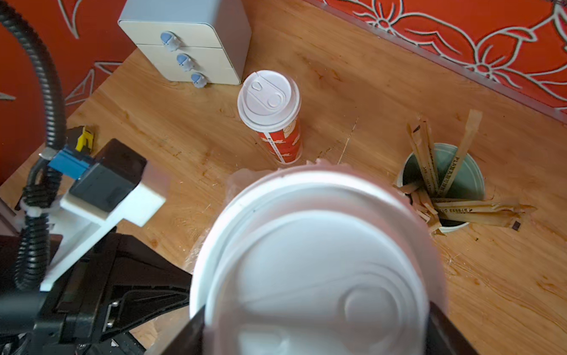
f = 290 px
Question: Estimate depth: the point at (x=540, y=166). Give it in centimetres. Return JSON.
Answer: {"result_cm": 45.9}

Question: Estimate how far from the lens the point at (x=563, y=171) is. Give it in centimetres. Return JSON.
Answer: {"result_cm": 45.0}

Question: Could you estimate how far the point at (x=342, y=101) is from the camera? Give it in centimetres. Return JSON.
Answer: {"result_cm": 57.3}

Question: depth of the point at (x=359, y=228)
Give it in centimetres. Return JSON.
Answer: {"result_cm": 8.5}

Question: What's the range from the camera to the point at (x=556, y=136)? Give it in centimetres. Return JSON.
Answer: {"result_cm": 46.8}

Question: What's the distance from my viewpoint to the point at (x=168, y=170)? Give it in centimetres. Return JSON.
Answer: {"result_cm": 59.9}

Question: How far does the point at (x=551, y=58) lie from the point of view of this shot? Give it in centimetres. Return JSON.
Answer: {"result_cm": 43.4}

